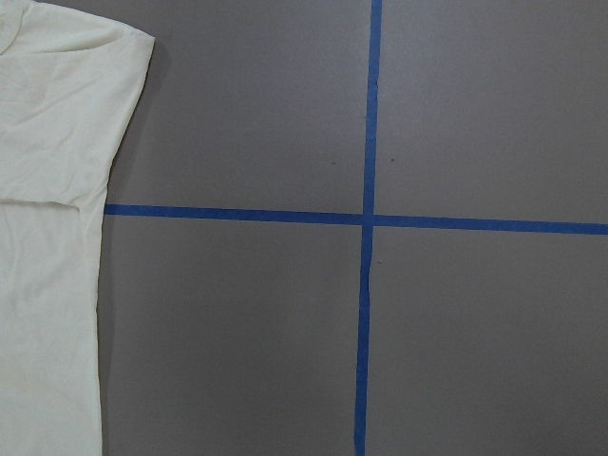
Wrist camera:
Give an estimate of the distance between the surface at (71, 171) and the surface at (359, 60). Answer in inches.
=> 11.4 inches
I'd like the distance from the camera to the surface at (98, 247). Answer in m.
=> Around 0.402 metres.
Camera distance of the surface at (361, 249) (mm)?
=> Depth: 397 millimetres.
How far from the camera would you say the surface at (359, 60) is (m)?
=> Depth: 0.416 metres.
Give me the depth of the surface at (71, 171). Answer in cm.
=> I'd say 41.0 centimetres.
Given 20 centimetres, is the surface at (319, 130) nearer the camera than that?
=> No
